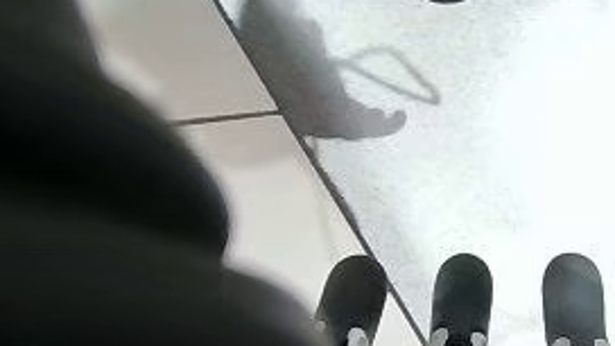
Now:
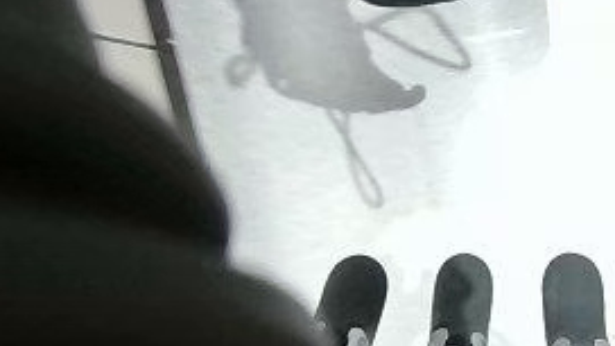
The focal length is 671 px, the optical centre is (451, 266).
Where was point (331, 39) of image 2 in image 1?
[419, 51]
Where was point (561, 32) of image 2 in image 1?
out of view
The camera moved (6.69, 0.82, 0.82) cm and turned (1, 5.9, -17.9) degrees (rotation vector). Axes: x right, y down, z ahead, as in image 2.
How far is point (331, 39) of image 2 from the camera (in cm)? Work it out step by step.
Same point in image 1: (419, 51)
Lens distortion: small
Corrected for the turn = (419, 51) rotated by (-1, -5.9, 17.9) degrees = (417, 52)
Disparity in x = 417 - 331 = 86 px
Pixels from centre = 417 - 451 = -34 px
Depth = (focal length * move right - pixels from centre * move ahead) / disparity = (671 * 6.69 - (-34) * 0.82) / 86 = (4488.99 - (-27.88)) / 86 = 4516.87 / 86 = 52.5 cm
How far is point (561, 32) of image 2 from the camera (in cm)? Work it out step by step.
Same point in image 1: out of view, so can't triangulate
Estimated depth: about 52.0 cm
